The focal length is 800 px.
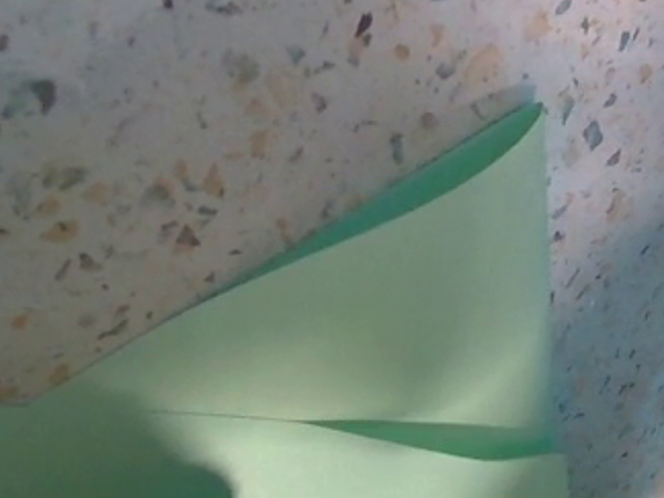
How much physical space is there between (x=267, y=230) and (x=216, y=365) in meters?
0.015

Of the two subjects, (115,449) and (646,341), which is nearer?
(115,449)

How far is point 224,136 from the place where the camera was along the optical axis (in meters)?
0.071

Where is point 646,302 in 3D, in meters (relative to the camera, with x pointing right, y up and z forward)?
(0.054, -0.009, 0.137)

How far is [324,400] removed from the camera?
0.093 m

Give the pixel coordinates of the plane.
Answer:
(361,367)

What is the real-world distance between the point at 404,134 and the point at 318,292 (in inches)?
0.75

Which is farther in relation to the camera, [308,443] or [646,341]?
[646,341]

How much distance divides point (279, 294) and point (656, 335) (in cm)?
9.2

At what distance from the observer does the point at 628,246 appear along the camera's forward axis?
0.409 ft

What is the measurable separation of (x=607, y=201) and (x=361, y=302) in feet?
0.154

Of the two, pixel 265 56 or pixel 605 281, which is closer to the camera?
pixel 265 56

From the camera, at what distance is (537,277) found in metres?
0.109

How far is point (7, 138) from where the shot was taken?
0.059 metres

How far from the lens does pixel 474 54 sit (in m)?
0.086

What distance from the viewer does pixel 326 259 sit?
0.084 metres

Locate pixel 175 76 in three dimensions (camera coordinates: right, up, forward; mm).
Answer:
(-13, 14, 66)

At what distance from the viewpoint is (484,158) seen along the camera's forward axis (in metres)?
0.093
